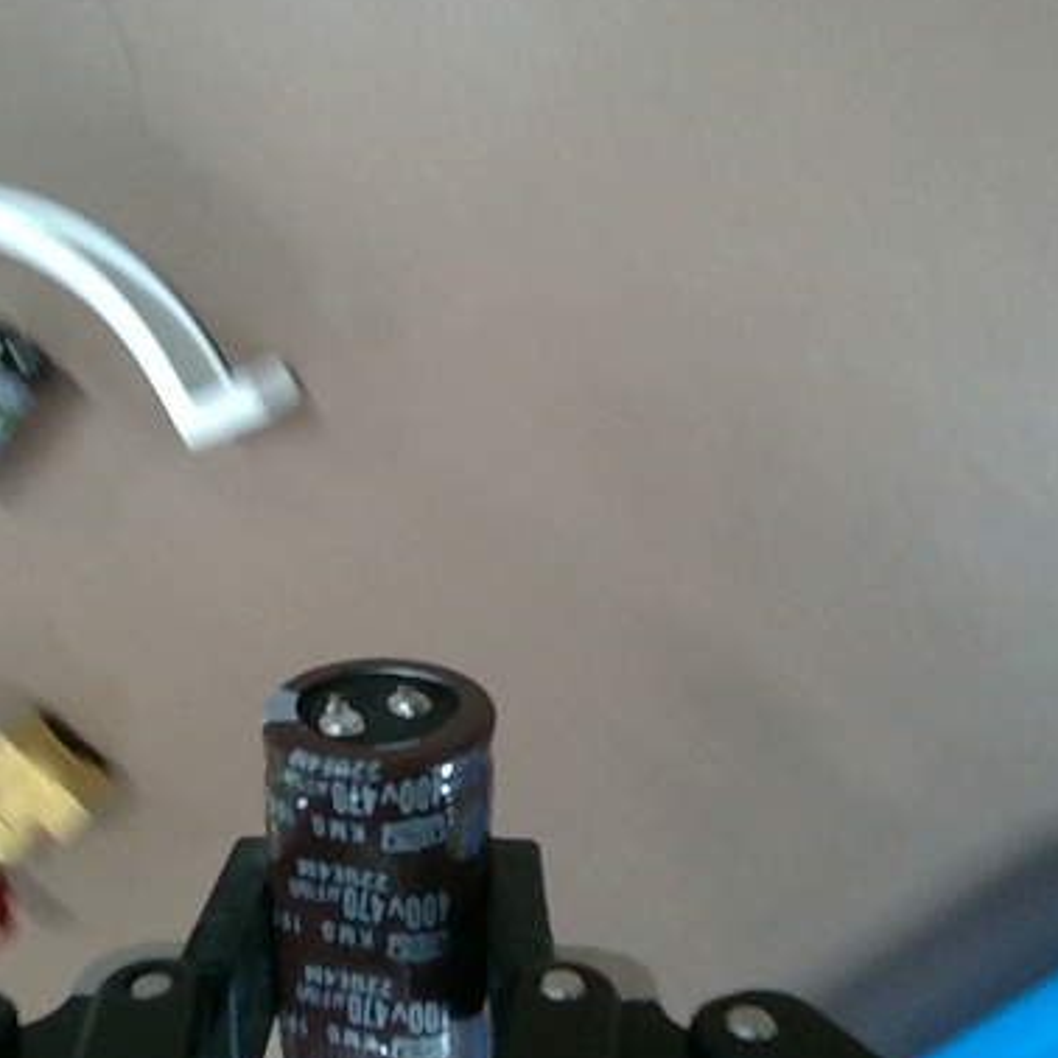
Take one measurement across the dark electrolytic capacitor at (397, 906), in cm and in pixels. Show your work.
True size ≈ 2.8 cm
Endpoints: (272, 906), (488, 906)
Apparent size = 488 − 272 = 216 px
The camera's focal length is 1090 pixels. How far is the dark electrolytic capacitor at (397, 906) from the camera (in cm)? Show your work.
Distance = focal length × true size ÷ apparent size = 1090 × 2.8 ÷ 216 = 14.1 cm
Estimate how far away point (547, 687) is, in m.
0.313
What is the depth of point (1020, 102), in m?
0.247
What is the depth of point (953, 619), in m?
0.288
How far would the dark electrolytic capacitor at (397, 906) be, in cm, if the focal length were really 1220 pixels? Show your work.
Distance = focal length × true size ÷ apparent size = 1220 × 2.8 ÷ 216 = 15.8 cm
